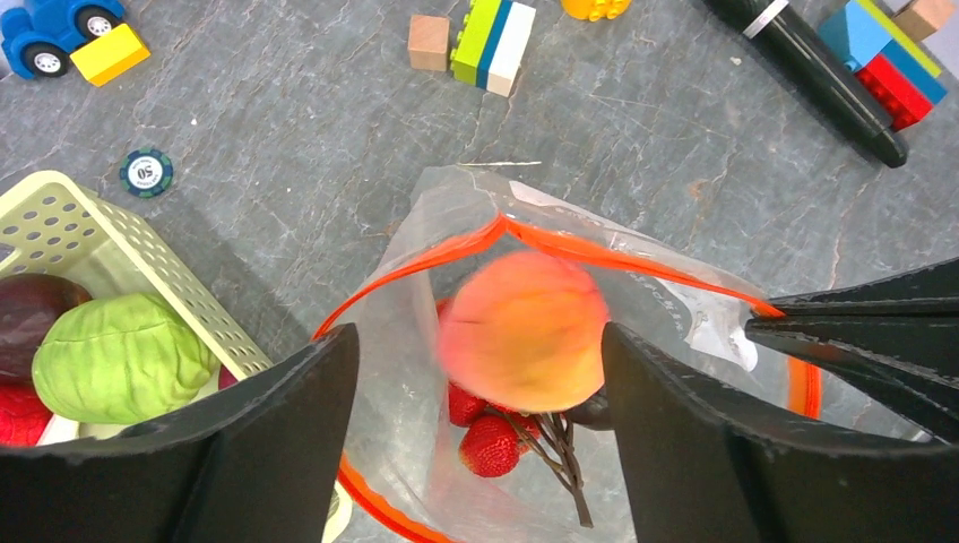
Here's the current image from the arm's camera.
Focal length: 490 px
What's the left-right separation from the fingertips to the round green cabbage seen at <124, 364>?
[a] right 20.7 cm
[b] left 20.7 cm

b

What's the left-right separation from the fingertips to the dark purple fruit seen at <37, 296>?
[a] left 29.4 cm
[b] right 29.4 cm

a

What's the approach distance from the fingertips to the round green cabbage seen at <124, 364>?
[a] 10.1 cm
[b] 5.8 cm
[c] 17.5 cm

b

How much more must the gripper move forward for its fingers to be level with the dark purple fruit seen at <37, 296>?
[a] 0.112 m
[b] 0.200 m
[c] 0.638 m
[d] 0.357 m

a

